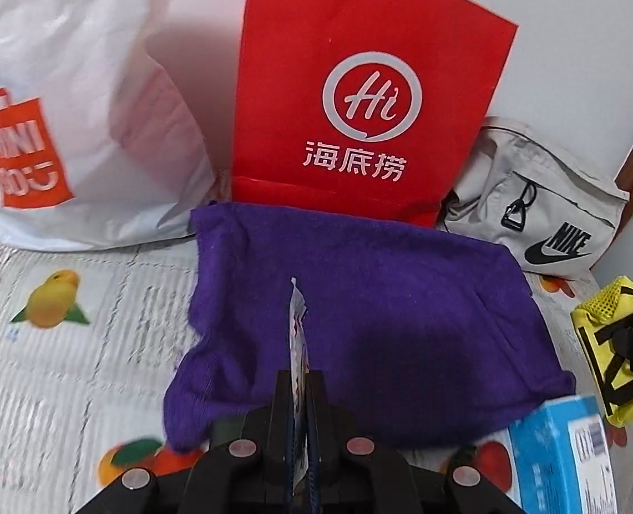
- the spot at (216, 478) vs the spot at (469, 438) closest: the spot at (216, 478)
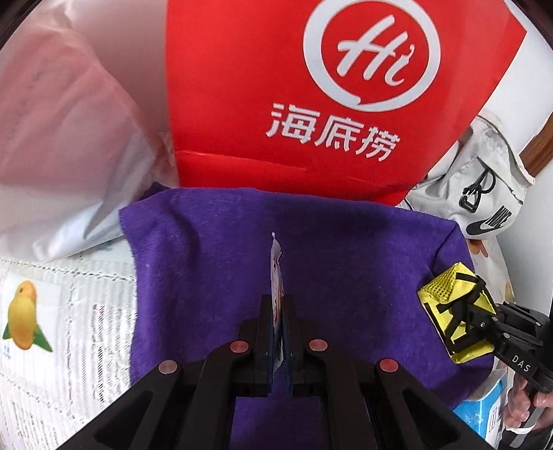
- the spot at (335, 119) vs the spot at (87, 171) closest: the spot at (87, 171)
